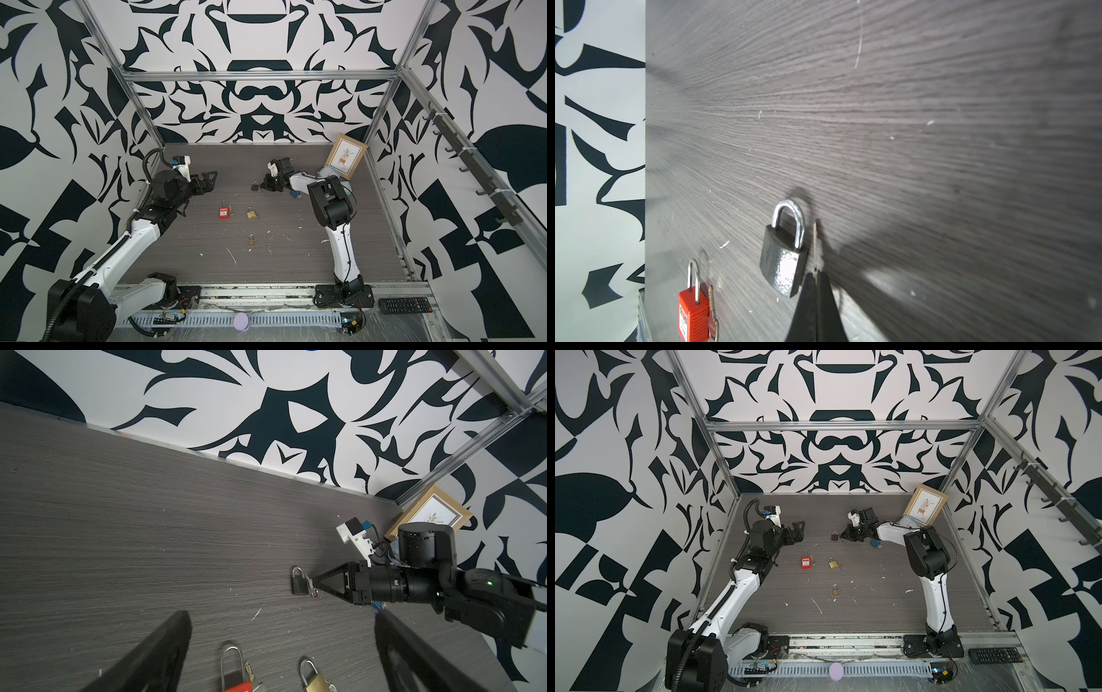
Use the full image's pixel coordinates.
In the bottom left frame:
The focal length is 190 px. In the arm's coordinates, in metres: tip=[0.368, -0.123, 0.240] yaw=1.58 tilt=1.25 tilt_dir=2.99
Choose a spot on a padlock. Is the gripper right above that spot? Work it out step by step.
Padlock: at (299, 582)
Where the gripper would land: (203, 675)
Error right in the picture ≈ 0.143 m
Error up in the picture ≈ 0.134 m
Picture right, in the arm's axes = (cos(yaw), sin(yaw)) = (cos(1.58), sin(1.58)) = (-0.009, 1.000)
Picture up, in the arm's axes = (-sin(yaw), cos(yaw)) = (-1.000, -0.009)
Move = error right × picture right + error up × picture up = 0.143 × (-0.009, 1.000) + 0.134 × (-1.000, -0.009) = (-0.135, 0.142) m
Goal = tip + move = (0.368, -0.123) + (-0.135, 0.142) = (0.233, 0.019) m
Distance to move = √((-0.135)² + 0.142²) = 0.196 m
Lined up (within 0.02 m)? 0.196 ≥ 0.02, so no
